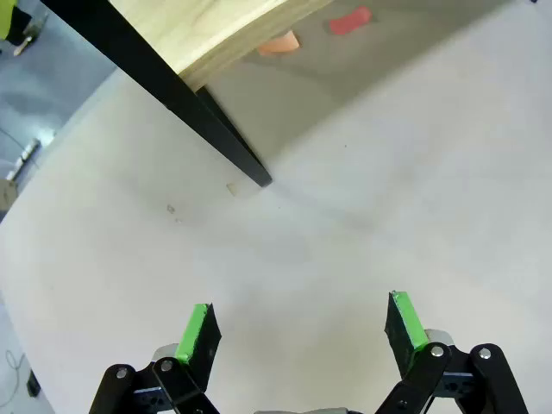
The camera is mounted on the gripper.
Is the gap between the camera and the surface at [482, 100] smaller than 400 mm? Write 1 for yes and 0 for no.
1
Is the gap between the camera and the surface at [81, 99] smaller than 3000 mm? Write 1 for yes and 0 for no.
1
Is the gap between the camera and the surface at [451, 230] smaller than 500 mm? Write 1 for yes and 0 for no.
1
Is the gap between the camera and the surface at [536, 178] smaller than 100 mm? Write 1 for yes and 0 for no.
0
